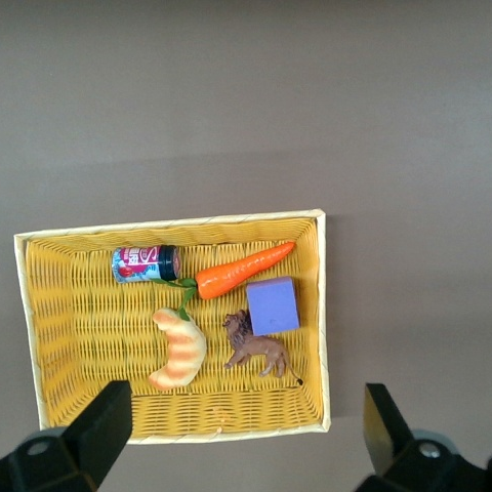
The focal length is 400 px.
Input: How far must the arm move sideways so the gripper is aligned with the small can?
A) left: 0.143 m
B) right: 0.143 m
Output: A
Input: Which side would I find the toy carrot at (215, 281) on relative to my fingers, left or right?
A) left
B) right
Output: A
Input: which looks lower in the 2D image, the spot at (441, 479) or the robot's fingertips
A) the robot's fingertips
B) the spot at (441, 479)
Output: B
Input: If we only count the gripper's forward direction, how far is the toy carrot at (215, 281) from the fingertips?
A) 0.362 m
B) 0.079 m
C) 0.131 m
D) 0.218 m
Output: A
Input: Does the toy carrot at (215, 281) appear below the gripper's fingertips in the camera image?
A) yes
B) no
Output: B
